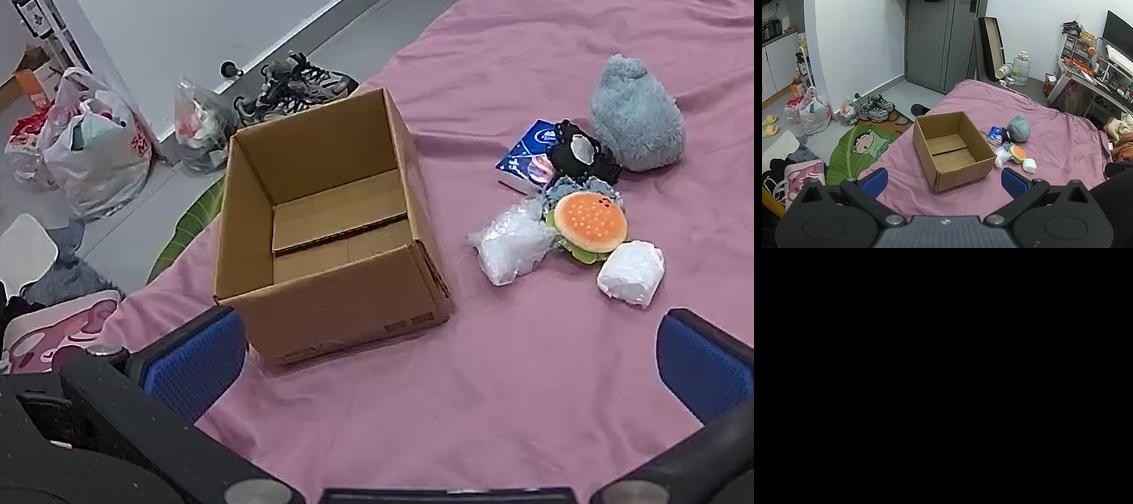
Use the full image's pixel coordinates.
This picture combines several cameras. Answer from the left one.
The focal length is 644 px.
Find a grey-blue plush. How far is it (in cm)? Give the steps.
Location: (637, 114)
Opposite edges: (600, 73), (672, 164)
Size in the image = √((672 − 600)² + (164 − 73)²) = 116 px
Real size ≈ 9.9 cm
Distance from the camera = focal length × real size / size in the image = 644 × 9.9 / 116 = 55.0 cm
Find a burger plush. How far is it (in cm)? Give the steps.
Location: (590, 221)
Opposite edges: (565, 196), (613, 251)
Size in the image = √((613 − 565)² + (251 − 196)²) = 73 px
Real size ≈ 5.7 cm
Distance from the camera = focal length × real size / size in the image = 644 × 5.7 / 73 = 50.3 cm
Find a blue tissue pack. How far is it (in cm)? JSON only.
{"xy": [527, 154], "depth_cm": 57.9}
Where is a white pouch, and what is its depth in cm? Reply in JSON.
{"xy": [630, 271], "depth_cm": 44.2}
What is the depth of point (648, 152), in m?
0.520
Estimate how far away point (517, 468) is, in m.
0.382
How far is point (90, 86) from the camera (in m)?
1.517
